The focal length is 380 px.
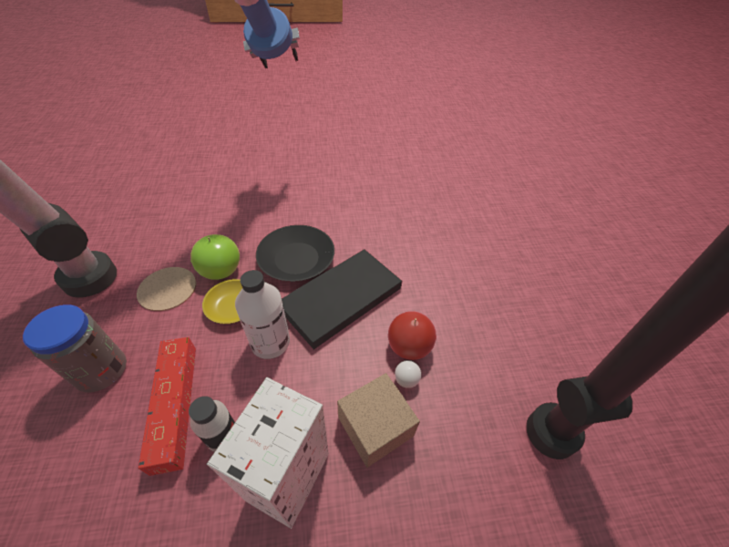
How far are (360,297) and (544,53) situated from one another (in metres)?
1.509

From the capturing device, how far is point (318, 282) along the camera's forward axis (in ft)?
2.238

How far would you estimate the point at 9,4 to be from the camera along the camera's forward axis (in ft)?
5.687

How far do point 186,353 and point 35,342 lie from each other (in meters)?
0.175

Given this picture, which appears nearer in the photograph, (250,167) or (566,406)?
(566,406)

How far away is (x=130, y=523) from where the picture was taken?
455 millimetres

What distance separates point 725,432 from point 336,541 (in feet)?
1.906

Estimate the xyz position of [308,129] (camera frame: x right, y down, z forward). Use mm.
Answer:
(-161, -414, 1082)

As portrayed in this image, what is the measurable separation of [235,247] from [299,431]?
419 millimetres

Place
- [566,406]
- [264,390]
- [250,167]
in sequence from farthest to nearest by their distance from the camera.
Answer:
[250,167] > [566,406] > [264,390]

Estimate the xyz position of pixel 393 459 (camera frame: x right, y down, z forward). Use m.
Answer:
(0.039, 0.254, 0.512)

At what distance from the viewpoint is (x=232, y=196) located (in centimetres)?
87.2

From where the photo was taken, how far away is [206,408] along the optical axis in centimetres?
45.1

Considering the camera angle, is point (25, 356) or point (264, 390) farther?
point (25, 356)

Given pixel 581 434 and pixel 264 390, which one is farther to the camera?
pixel 581 434

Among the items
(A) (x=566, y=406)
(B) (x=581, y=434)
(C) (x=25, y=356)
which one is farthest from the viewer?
(C) (x=25, y=356)

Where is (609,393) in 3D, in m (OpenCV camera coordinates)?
(0.261, 0.128, 0.401)

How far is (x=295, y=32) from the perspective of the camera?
696 millimetres

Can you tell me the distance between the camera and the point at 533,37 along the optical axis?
1.680 m

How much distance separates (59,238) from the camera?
58.5 centimetres

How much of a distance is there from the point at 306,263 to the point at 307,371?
227 millimetres

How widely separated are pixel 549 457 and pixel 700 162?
40.18 inches

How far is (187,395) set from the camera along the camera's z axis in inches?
21.42
